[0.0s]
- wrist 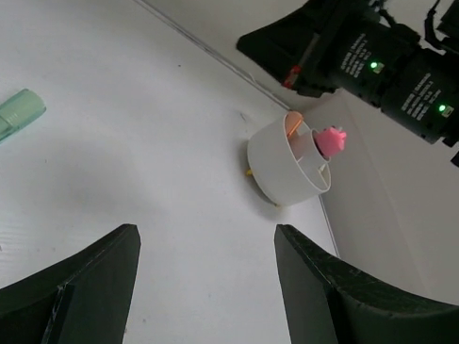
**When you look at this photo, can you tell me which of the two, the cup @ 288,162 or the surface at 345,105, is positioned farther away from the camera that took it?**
the surface at 345,105

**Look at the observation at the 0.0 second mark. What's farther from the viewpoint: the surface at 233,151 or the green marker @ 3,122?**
the surface at 233,151

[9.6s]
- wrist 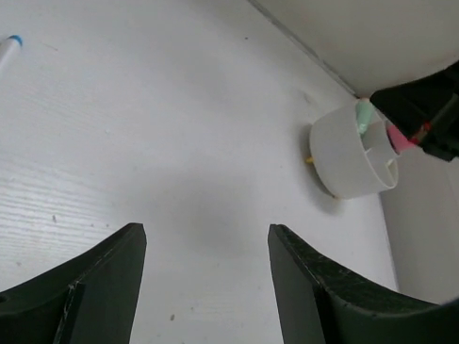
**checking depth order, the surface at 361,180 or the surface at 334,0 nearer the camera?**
the surface at 361,180

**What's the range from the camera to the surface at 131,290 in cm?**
about 12.5 centimeters

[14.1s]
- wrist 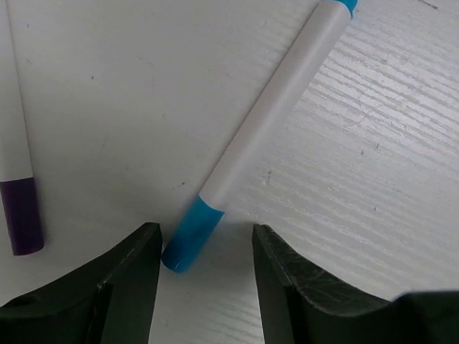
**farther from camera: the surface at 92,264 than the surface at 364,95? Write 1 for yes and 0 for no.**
0

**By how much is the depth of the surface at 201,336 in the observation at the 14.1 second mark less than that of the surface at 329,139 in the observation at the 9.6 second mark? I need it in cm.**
40.7 centimeters

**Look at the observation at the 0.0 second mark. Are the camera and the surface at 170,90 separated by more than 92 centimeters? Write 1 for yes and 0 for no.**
0

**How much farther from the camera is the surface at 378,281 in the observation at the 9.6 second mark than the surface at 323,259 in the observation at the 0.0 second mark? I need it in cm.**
56.4 centimeters

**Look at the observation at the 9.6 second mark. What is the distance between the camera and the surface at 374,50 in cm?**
about 81.6 centimeters

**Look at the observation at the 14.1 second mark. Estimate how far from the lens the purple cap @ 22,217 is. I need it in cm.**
about 14.1 centimeters

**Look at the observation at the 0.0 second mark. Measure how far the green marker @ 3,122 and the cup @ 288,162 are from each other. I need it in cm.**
about 39.3 centimeters

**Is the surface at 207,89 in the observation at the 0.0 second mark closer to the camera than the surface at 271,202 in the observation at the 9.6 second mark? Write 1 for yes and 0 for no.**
0

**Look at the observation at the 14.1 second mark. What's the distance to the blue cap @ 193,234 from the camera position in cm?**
about 14.3 centimeters

